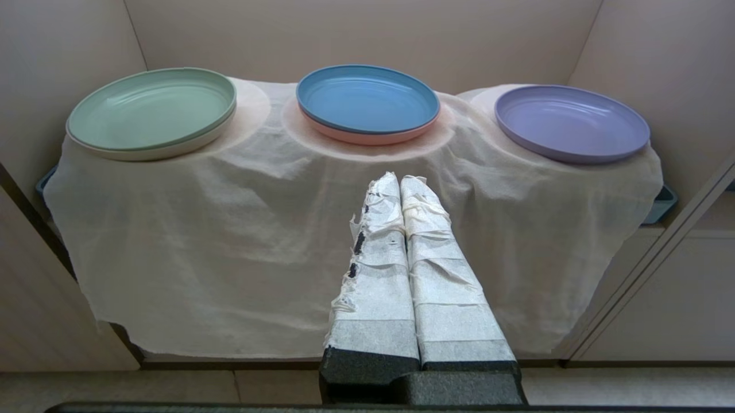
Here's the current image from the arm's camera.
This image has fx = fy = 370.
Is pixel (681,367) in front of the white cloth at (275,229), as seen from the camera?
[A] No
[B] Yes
[A]
